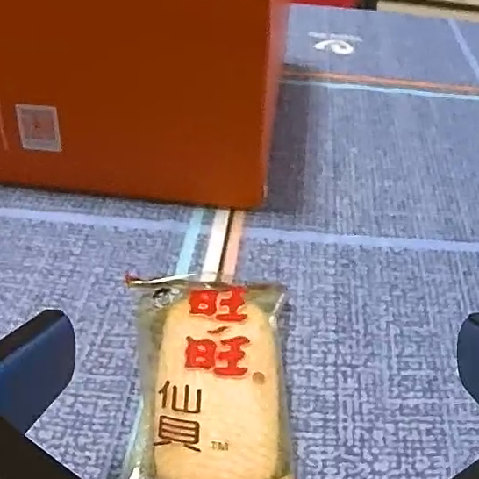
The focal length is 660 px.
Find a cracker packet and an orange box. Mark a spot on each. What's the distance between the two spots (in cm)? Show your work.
Cracker packet: pixel (211, 421), depth ~ 16.6 cm
Orange box: pixel (94, 84), depth ~ 25.8 cm
Difference in the image plane ~ 11.7 cm
Depth difference = 25.8 - 16.6 = 9.2 cm
Distance = sqrt(difference in the image plane**2 + depth difference**2) = sqrt(11.7**2 + 9.2**2) = 14.9 cm
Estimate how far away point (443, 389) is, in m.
0.206
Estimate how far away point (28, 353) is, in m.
0.103
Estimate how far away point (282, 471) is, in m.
0.159
